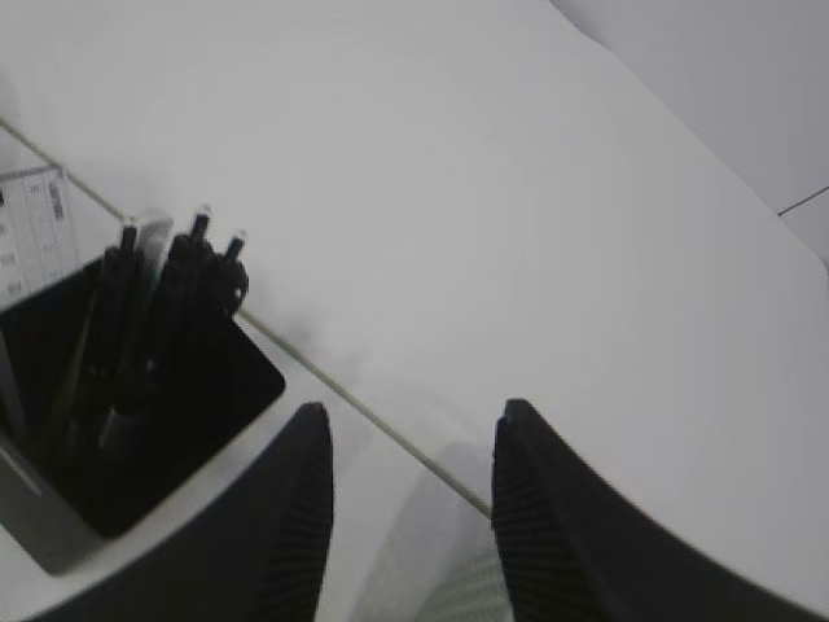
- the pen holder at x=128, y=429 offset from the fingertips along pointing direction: 75 mm
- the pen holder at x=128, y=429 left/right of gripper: left
